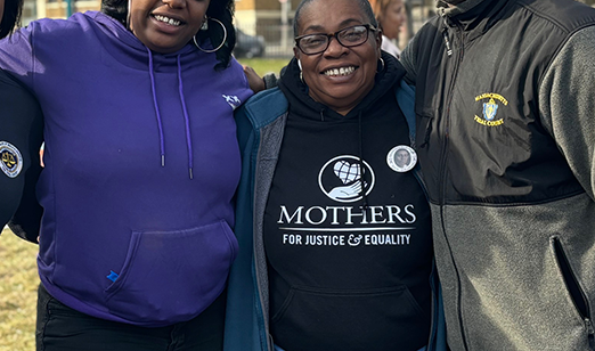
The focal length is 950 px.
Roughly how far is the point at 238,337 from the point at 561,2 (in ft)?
4.72

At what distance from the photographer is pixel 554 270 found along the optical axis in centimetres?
268

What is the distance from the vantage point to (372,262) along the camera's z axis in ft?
9.78

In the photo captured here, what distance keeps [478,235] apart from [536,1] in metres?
0.68

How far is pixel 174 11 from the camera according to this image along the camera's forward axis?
3.08 meters

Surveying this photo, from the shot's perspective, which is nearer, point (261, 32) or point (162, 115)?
point (162, 115)

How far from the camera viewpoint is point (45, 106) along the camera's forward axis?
3031 millimetres

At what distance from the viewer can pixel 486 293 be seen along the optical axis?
280 centimetres

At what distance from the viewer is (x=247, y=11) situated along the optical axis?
2027 inches

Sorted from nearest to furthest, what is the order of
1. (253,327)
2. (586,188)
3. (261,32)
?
(586,188)
(253,327)
(261,32)

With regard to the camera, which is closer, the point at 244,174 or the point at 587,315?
the point at 587,315

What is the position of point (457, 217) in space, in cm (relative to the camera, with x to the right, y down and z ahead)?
(46, 12, 282)

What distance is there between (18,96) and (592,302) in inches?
70.1

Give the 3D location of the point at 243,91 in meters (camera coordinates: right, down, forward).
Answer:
(-0.19, -0.30, 3.39)

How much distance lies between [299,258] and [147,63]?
82cm

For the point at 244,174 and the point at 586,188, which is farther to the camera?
the point at 244,174

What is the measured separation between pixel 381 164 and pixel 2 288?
4777 millimetres

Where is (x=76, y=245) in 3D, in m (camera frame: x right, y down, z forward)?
(-0.70, 0.22, 2.96)

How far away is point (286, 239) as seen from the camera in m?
3.02

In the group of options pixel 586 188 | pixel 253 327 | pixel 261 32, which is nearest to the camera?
pixel 586 188

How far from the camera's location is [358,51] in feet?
10.1

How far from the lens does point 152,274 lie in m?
2.92

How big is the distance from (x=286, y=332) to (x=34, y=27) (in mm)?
1336
